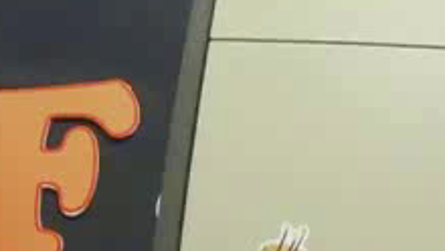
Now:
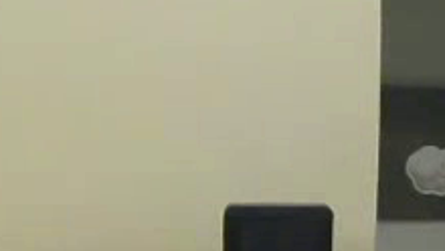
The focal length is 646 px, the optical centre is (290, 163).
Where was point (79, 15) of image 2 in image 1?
out of view
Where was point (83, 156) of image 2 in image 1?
out of view
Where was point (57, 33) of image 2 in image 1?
out of view
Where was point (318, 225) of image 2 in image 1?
out of view
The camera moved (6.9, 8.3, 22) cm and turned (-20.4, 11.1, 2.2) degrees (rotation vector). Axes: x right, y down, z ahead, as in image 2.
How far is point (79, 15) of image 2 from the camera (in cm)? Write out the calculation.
In image 1: out of view, so can't triangulate
Depth ≈ 19.9 cm
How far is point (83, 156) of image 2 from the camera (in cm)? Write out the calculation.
In image 1: out of view, so can't triangulate
Depth ≈ 20.2 cm
